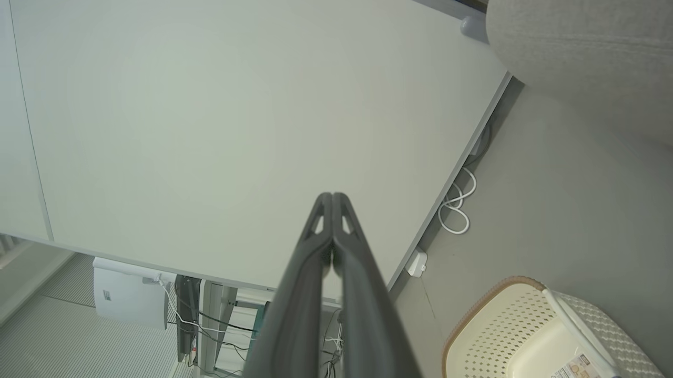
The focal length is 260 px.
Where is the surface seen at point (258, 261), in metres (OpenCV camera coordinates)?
(-0.264, 0.258, 0.892)

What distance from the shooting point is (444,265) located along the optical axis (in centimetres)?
80.9

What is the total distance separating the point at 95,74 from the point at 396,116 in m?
0.735

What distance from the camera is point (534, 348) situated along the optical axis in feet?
1.546

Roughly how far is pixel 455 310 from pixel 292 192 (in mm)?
576

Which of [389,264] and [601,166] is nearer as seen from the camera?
[601,166]

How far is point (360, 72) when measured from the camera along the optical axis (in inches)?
24.20

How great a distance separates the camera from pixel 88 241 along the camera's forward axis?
820 mm

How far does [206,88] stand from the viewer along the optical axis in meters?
0.615

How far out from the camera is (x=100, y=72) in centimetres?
58.0

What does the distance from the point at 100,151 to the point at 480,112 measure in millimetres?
1027

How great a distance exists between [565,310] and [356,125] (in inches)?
21.23

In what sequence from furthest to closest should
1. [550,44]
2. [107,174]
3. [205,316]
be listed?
[205,316]
[107,174]
[550,44]

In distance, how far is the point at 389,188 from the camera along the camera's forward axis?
2.535ft

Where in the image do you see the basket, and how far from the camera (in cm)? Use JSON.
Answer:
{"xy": [505, 325], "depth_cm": 47.2}

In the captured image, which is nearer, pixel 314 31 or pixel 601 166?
pixel 601 166

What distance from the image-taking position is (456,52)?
1.976ft

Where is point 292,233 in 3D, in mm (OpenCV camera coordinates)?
(-136, 153, 836)
